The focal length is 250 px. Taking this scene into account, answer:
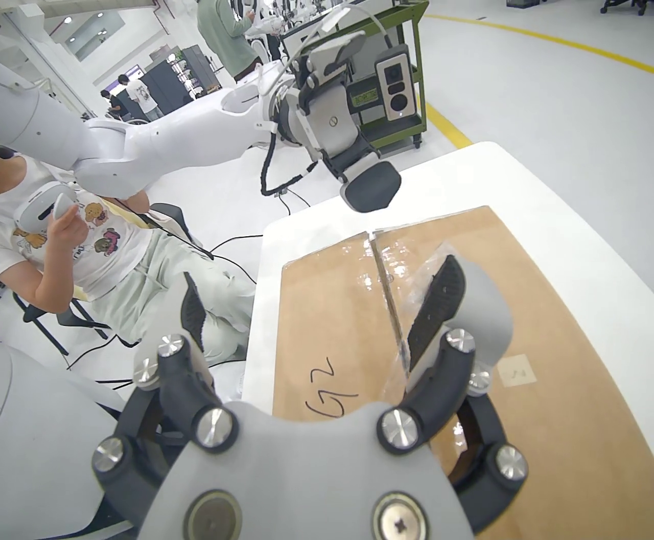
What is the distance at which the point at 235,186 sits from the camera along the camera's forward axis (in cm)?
229.0

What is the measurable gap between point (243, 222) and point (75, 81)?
196.16 inches

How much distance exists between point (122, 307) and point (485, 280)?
0.91 metres

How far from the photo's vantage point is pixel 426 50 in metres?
2.55

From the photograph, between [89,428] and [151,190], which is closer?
[89,428]

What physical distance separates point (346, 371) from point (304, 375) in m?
0.04

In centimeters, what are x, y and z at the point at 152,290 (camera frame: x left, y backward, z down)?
(52.9, -75.8, 10.1)

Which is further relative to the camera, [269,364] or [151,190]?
[151,190]

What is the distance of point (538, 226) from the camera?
1.226 ft

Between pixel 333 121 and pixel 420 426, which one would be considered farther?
pixel 333 121

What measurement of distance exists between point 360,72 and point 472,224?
170.7 centimetres

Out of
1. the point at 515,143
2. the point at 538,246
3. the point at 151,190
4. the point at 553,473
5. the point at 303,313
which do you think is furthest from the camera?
the point at 151,190

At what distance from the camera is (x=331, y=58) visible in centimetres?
15.7

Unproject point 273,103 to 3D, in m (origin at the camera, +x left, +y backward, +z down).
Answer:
(0.052, -0.270, -0.175)

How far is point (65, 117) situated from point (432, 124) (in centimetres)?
194.5

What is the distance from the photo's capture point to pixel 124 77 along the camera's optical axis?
4117 millimetres

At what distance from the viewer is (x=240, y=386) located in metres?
0.71

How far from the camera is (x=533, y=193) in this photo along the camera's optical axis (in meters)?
0.41

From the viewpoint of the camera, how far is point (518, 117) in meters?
1.36

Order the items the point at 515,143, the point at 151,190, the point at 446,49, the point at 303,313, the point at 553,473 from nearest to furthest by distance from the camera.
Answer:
the point at 553,473 → the point at 303,313 → the point at 515,143 → the point at 446,49 → the point at 151,190

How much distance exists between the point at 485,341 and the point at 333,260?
0.21 metres

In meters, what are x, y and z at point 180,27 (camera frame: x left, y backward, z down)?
(2.791, -4.524, -4.632)

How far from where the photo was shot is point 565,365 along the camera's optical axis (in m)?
0.14
